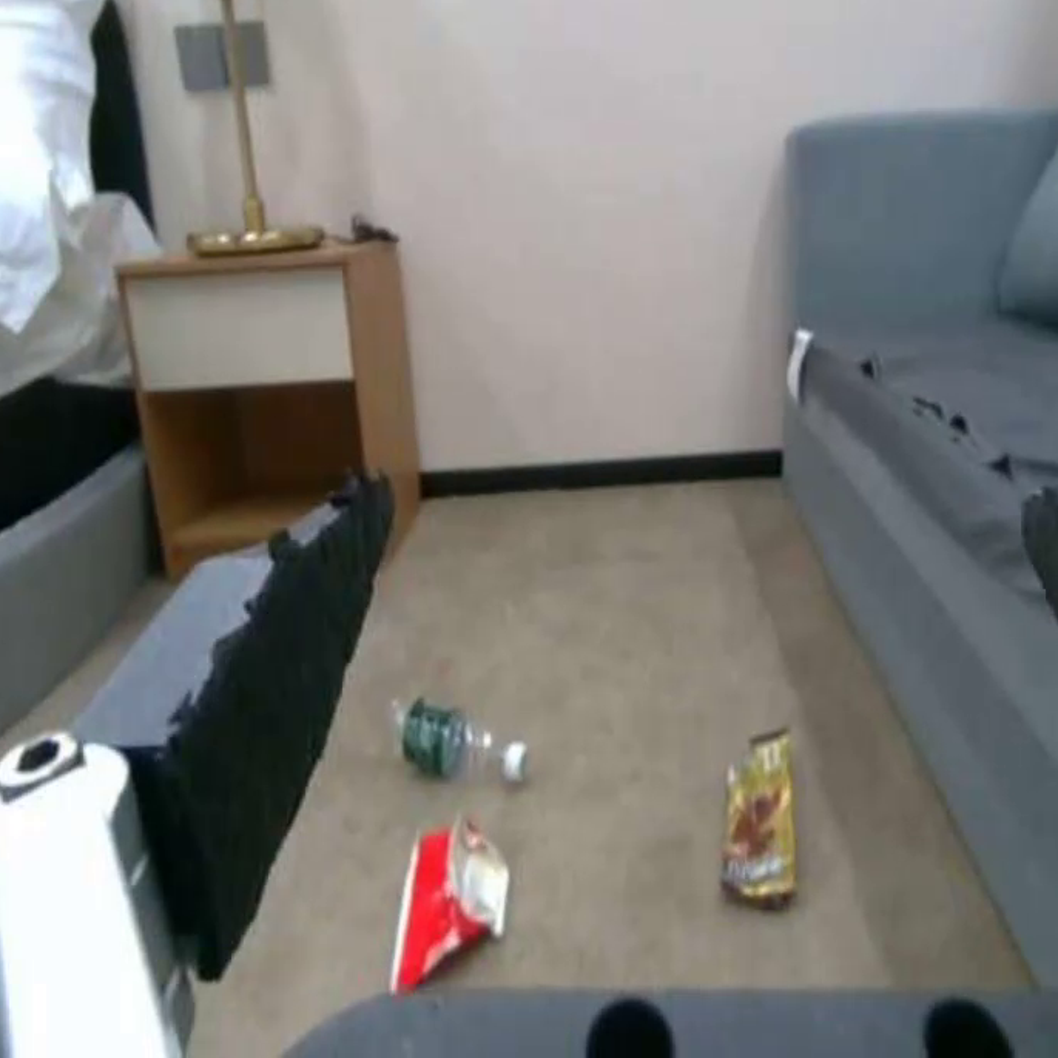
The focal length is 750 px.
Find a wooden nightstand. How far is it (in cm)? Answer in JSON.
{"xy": [270, 358], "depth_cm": 127.7}
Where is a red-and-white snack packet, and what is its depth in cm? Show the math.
Pixel: (455, 890)
Edges: (402, 901), (504, 915)
Span in pixels = √((504 − 402)² + (915 − 901)²) = 103 px
Actual span ≈ 10.0 cm
Depth = focal length × actual span / span in pixels = 750 × 10.0 / 103 = 72.8 cm
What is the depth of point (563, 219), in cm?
157.0
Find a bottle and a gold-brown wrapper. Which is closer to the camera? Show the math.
Bottle: at (446, 747), depth ≈ 87.6 cm
Gold-brown wrapper: at (759, 855), depth ≈ 75.8 cm
Compare the depths: 75.8 < 87.6
Closer: gold-brown wrapper
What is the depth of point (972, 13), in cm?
149.8
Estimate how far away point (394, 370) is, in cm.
149.0
